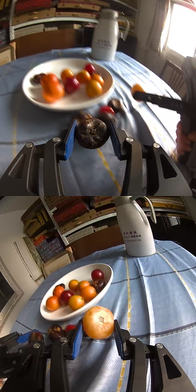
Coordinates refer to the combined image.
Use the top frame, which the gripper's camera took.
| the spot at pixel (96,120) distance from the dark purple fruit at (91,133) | 18mm. |
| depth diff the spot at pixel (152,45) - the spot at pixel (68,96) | 860mm. |
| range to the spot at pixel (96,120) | 112mm. |
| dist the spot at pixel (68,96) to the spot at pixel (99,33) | 377mm. |
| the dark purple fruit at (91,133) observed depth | 101mm. |
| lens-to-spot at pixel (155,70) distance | 1264mm. |
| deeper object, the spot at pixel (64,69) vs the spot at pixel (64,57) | The spot at pixel (64,57). |
